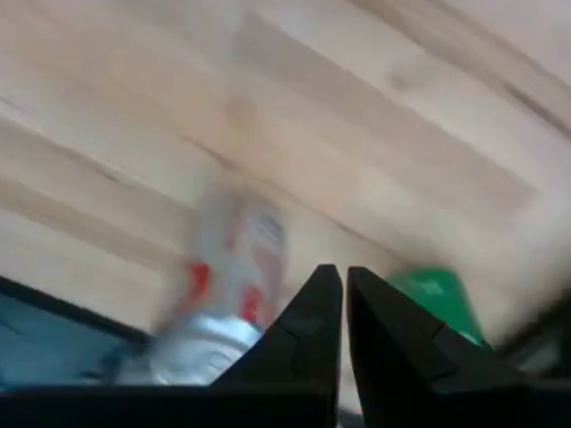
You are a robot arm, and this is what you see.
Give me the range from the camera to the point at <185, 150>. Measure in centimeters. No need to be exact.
I'd estimate 30 cm.
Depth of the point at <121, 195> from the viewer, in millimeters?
Close to 323 mm.
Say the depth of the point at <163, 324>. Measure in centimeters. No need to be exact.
I'd estimate 24 cm.
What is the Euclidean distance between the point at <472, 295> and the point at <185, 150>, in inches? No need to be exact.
9 in or so.
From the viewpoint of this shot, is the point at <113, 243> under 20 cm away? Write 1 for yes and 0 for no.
0
